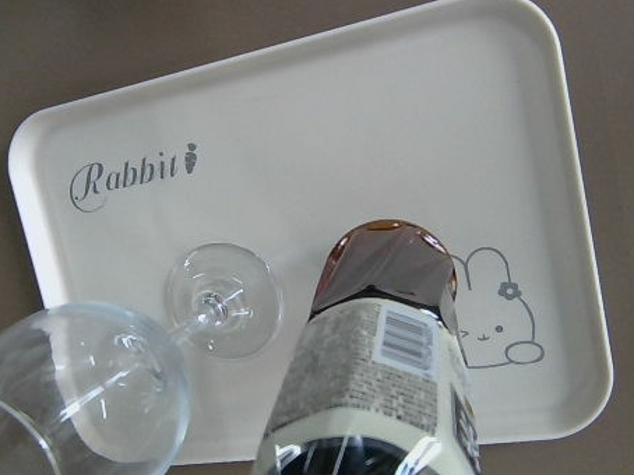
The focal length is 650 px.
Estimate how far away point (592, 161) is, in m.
0.305
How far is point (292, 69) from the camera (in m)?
0.336
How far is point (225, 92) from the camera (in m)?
0.348
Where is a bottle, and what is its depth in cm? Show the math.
Location: (377, 375)
Endpoints: (277, 395), (471, 395)
Size in the image = 471 - 277 = 194 px
Real size ≈ 5.0 cm
Depth = focal length * real size / size in the image = 650 * 5.0 / 194 = 16.8 cm
